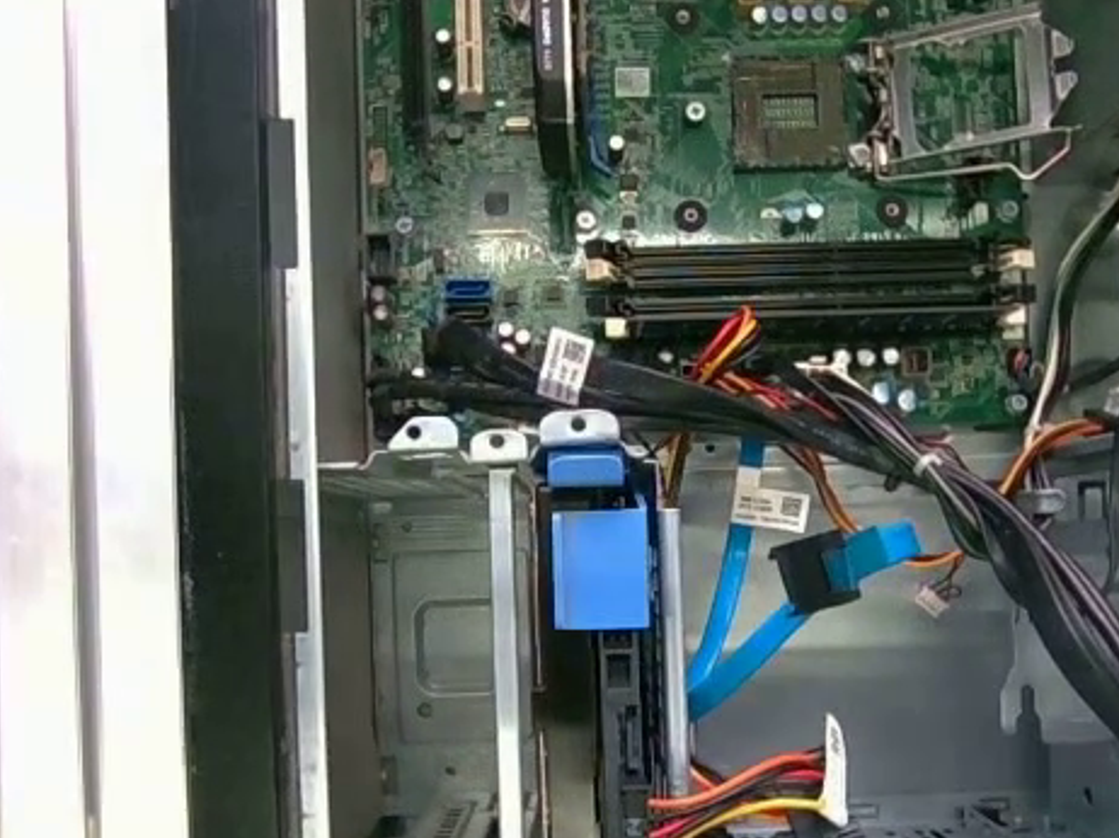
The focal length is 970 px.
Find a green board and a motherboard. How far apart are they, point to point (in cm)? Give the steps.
Green board: pixel (468, 204), depth: about 35.3 cm
Motherboard: pixel (640, 136), depth: about 35.4 cm
Difference in the image plane: about 6.8 cm
Depth difference = 35.4 - 35.3 = 0.1 cm
Total distance = sqrt(difference in the image plane^2 + depth difference^2) = sqrt(6.8^2 + 0.1^2) = 6.8 cm
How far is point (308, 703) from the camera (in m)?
0.200
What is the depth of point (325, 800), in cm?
20.0
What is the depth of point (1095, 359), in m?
0.365
